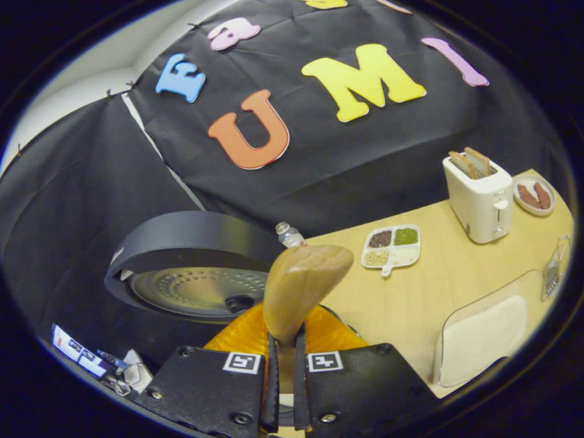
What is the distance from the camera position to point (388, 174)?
0.603m

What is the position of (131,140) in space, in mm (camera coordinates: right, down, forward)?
(-691, -399, 565)

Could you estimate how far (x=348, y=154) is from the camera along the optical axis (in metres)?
0.616

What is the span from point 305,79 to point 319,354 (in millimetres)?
756

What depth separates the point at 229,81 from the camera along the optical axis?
21.23 inches

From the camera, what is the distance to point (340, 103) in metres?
0.531

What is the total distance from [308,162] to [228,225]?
59.7 centimetres

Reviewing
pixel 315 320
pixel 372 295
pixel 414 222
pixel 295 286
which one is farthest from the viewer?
pixel 414 222

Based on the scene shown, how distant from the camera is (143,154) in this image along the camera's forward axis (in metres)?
0.607

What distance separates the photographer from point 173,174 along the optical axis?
724mm

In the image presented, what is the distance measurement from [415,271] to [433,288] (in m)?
0.073

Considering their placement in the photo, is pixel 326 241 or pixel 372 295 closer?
pixel 372 295

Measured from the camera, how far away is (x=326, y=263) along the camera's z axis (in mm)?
75

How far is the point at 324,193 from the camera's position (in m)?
0.712

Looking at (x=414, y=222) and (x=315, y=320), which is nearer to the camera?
(x=315, y=320)

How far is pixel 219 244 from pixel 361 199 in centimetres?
64.7

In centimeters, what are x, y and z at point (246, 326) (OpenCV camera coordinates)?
(-2.6, 7.1, 9.6)

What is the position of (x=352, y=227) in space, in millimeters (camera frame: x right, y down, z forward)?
(216, 35, 673)

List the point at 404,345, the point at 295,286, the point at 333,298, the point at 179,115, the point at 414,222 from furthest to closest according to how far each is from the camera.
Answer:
1. the point at 179,115
2. the point at 414,222
3. the point at 333,298
4. the point at 404,345
5. the point at 295,286

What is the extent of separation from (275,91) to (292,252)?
2.331 feet

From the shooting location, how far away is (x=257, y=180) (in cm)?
74.4

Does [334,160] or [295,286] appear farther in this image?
[334,160]

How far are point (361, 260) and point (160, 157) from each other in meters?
0.860
